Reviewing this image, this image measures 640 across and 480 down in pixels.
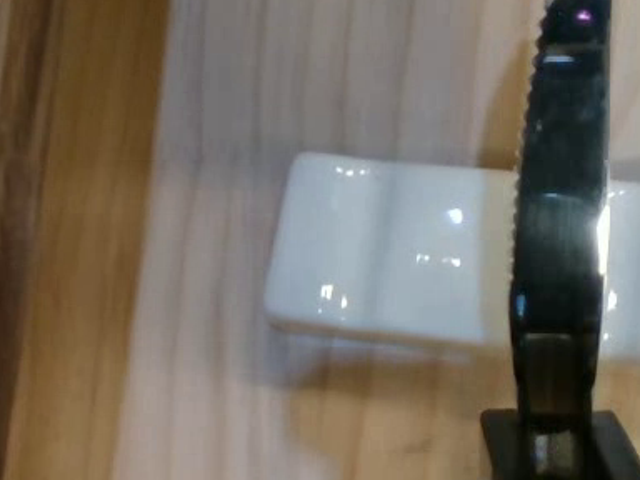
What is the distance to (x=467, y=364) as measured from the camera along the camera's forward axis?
0.816 feet

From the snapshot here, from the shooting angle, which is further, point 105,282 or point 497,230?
point 105,282

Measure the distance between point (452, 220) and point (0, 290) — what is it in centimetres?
11.0

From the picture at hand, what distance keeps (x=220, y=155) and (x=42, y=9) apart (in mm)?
104

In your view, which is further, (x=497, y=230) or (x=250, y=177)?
(x=250, y=177)

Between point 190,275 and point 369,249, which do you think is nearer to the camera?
point 369,249

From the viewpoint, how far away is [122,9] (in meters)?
0.284

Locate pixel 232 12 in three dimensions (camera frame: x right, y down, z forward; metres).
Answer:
(-0.023, -0.061, 0.276)

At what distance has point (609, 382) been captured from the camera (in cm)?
24.0

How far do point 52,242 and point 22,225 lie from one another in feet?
0.375

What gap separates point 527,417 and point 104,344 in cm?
14.1

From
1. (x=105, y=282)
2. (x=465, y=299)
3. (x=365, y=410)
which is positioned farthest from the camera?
(x=105, y=282)

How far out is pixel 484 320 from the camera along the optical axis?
230mm

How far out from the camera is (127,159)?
27.8 centimetres

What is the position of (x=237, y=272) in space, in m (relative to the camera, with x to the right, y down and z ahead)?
(-0.022, 0.009, 0.267)

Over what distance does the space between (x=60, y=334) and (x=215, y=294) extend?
0.045 metres

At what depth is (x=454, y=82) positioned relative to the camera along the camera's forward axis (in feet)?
0.849

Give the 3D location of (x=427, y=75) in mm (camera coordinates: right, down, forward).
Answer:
(28, -42, 261)

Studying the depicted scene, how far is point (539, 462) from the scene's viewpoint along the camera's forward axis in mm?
167

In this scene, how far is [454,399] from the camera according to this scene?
248 millimetres

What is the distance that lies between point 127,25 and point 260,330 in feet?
0.302

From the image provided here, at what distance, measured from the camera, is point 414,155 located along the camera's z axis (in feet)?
0.849

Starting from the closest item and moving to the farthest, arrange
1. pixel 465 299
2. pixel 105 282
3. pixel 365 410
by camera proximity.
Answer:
pixel 465 299
pixel 365 410
pixel 105 282
